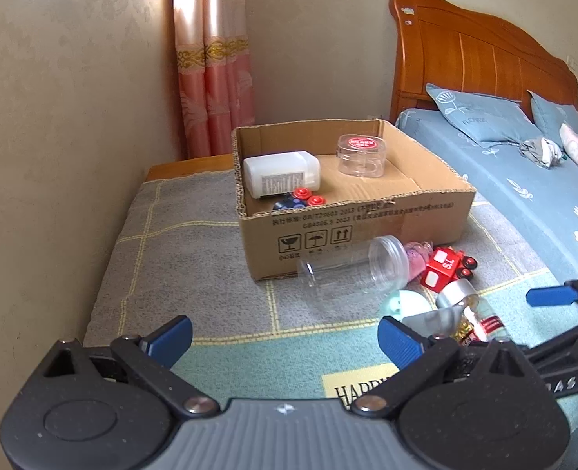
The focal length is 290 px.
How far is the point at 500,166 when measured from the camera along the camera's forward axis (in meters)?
0.795

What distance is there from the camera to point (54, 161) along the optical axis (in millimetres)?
217

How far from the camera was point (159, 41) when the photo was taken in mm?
525

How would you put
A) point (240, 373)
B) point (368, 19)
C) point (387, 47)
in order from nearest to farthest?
point (240, 373) < point (368, 19) < point (387, 47)

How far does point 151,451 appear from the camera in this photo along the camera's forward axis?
40 mm

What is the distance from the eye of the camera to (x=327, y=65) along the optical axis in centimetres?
124.2

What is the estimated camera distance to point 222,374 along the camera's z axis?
0.207 metres

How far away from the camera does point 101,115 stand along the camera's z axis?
31.4 centimetres

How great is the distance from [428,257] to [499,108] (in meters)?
1.422

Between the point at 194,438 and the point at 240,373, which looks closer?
the point at 194,438

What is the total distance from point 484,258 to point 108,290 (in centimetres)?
44.3

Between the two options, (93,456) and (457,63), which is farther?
(457,63)

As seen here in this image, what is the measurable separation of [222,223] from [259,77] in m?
1.160

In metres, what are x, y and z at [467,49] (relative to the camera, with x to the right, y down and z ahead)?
(0.918, -0.967, 1.071)

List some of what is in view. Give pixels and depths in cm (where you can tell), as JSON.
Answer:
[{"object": "red label", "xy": [362, 143], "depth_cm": 41.5}, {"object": "red toy truck", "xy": [445, 268], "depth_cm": 25.6}, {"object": "wooden headboard", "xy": [476, 56], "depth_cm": 108.8}, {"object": "clear jar", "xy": [350, 266]}, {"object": "cardboard box", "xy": [366, 237], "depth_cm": 27.6}, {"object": "white bottle", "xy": [281, 173], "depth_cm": 33.6}]

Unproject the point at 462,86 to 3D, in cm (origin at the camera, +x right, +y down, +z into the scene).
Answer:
(88.4, -77.1, 116.2)

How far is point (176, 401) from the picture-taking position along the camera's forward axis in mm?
58

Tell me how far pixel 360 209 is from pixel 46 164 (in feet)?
0.995
